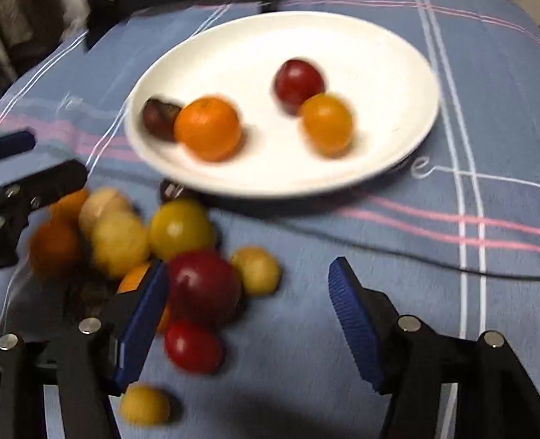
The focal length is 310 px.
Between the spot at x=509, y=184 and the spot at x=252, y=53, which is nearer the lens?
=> spot at x=509, y=184
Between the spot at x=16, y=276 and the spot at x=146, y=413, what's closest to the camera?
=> spot at x=146, y=413
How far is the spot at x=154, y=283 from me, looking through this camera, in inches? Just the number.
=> 3.9
